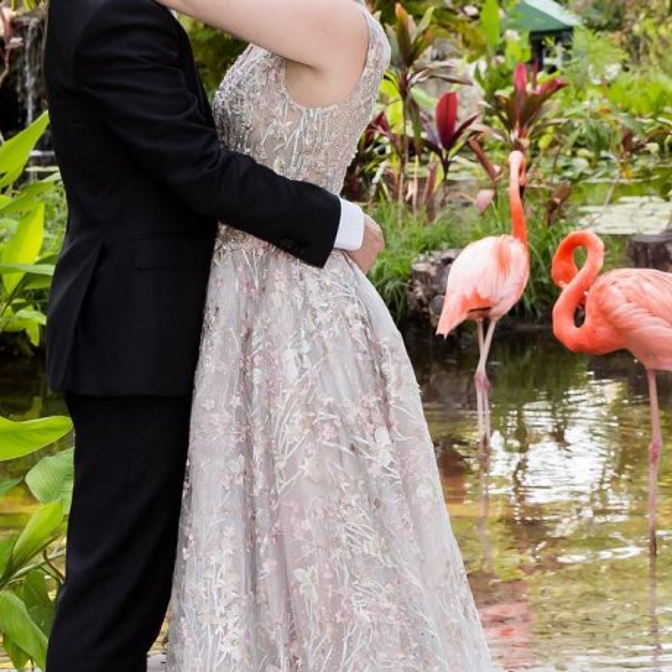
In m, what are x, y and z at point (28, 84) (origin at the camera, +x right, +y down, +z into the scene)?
(-2.76, -2.27, 17.38)

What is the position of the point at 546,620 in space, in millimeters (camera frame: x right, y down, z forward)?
(620, 835, 5666)

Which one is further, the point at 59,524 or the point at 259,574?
the point at 59,524

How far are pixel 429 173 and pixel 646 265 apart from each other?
152cm

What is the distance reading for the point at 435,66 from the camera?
38.0 feet

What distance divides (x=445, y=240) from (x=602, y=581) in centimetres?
466

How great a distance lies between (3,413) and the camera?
8.50 meters

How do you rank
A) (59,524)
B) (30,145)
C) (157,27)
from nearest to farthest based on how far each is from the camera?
(157,27), (59,524), (30,145)

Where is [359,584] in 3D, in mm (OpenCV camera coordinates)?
(39, 416, 3226)

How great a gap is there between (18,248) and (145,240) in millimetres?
3274

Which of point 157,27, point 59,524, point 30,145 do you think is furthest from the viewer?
point 30,145

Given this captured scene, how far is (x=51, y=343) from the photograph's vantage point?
3157 millimetres

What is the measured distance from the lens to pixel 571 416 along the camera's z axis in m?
8.49

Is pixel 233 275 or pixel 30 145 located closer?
pixel 233 275

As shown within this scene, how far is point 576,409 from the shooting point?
8656mm

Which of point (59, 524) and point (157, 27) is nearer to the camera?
point (157, 27)

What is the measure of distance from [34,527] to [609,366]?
610 centimetres

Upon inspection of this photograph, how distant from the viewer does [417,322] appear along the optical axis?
33.7 feet

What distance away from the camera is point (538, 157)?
38.3 feet

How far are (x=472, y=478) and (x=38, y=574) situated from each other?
11.8 ft

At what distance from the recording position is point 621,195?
48.7 ft

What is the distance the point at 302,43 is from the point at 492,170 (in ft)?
25.1

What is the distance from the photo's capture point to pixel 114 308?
3151 mm
